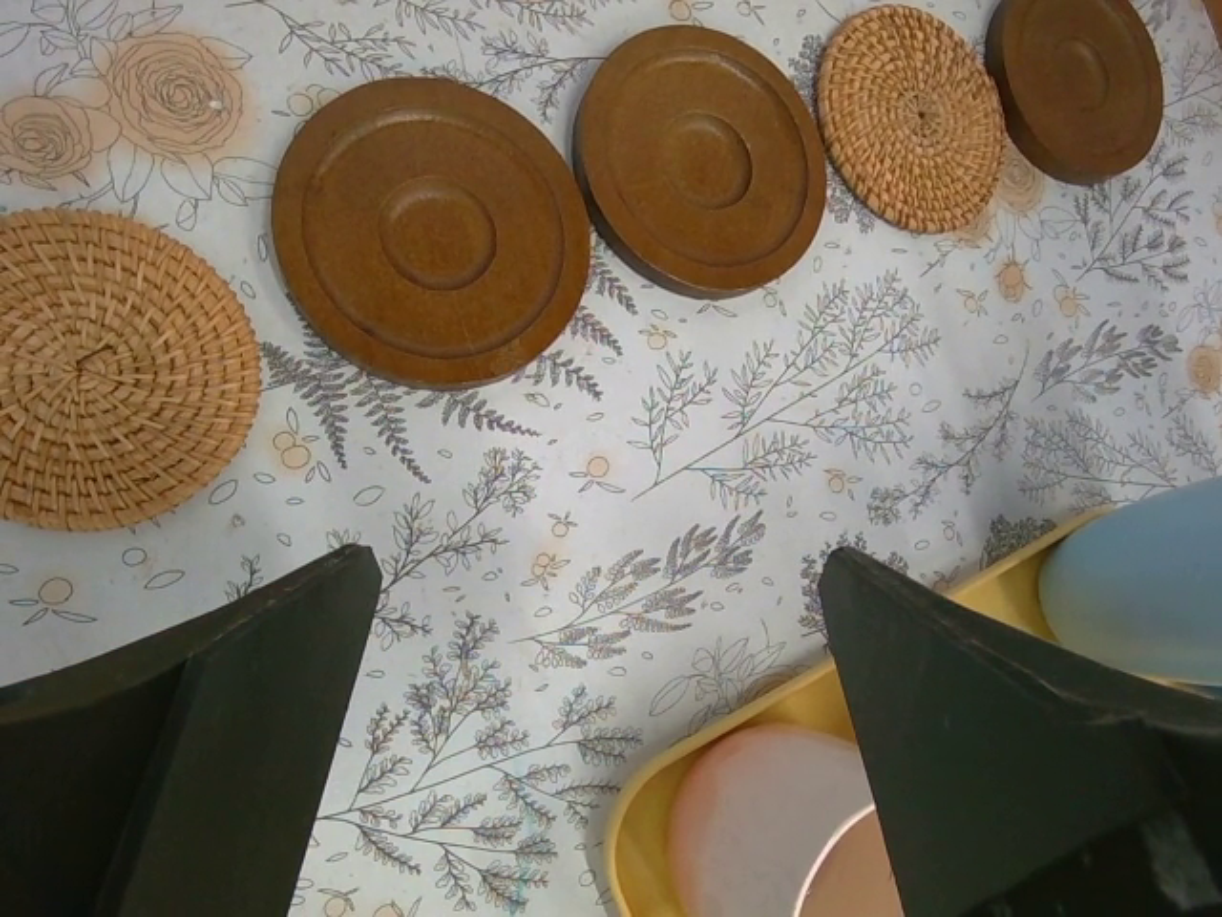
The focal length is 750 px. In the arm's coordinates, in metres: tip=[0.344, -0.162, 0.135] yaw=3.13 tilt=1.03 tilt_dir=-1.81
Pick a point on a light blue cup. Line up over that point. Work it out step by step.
Light blue cup: pixel (1131, 587)
Spot straight below the gripper: (481, 558)
Error right in the picture ~ 0.245 m
Error up in the picture ~ -0.012 m
Picture right, in the arm's axes = (cos(yaw), sin(yaw)) = (cos(3.13), sin(3.13)) = (-1.000, 0.012)
Picture up, in the arm's axes = (-sin(yaw), cos(yaw)) = (-0.012, -1.000)
Move = error right * picture right + error up * picture up = 0.245 * (-1.000, 0.012) + (-0.012) * (-0.012, -1.000) = (-0.245, 0.015) m
Goal = tip + move = (0.344, -0.162) + (-0.245, 0.015) = (0.099, -0.147) m
Length of the move = sqrt((-0.245)**2 + 0.015**2) = 0.245 m
Lined up before moving (within 0.02 m)? 0.245 >= 0.02, so no
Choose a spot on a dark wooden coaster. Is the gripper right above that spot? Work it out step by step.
Dark wooden coaster: pixel (430, 228)
Spot straight below the gripper: (481, 558)
Error right in the picture ~ -0.022 m
Error up in the picture ~ 0.115 m
Picture right, in the arm's axes = (cos(yaw), sin(yaw)) = (cos(3.13), sin(3.13)) = (-1.000, 0.012)
Picture up, in the arm's axes = (-sin(yaw), cos(yaw)) = (-0.012, -1.000)
Move = error right * picture right + error up * picture up = -0.022 * (-1.000, 0.012) + 0.115 * (-0.012, -1.000) = (0.021, -0.115) m
Goal = tip + move = (0.344, -0.162) + (0.021, -0.115) = (0.365, -0.277) m
Length of the move = sqrt(0.021**2 + (-0.115)**2) = 0.117 m
Lined up (within 0.02 m)? 0.117 >= 0.02, so no
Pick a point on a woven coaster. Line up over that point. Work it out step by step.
Woven coaster: pixel (128, 352)
Spot straight below the gripper: (481, 558)
Error right in the picture ~ -0.111 m
Error up in the picture ~ 0.063 m
Picture right, in the arm's axes = (cos(yaw), sin(yaw)) = (cos(3.13), sin(3.13)) = (-1.000, 0.012)
Picture up, in the arm's axes = (-sin(yaw), cos(yaw)) = (-0.012, -1.000)
Move = error right * picture right + error up * picture up = -0.111 * (-1.000, 0.012) + 0.063 * (-0.012, -1.000) = (0.110, -0.064) m
Goal = tip + move = (0.344, -0.162) + (0.110, -0.064) = (0.454, -0.226) m
Length of the move = sqrt(0.110**2 + (-0.064)**2) = 0.127 m
Lined up before moving (within 0.02 m)? 0.127 >= 0.02, so no
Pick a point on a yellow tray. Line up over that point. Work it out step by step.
Yellow tray: pixel (1003, 593)
Spot straight below the gripper: (481, 558)
Error right in the picture ~ 0.239 m
Error up in the picture ~ -0.017 m
Picture right, in the arm's axes = (cos(yaw), sin(yaw)) = (cos(3.13), sin(3.13)) = (-1.000, 0.012)
Picture up, in the arm's axes = (-sin(yaw), cos(yaw)) = (-0.012, -1.000)
Move = error right * picture right + error up * picture up = 0.239 * (-1.000, 0.012) + (-0.017) * (-0.012, -1.000) = (-0.239, 0.020) m
Goal = tip + move = (0.344, -0.162) + (-0.239, 0.020) = (0.105, -0.142) m
Length of the move = sqrt((-0.239)**2 + 0.020**2) = 0.240 m
Lined up before moving (within 0.02 m)? 0.240 >= 0.02, so no
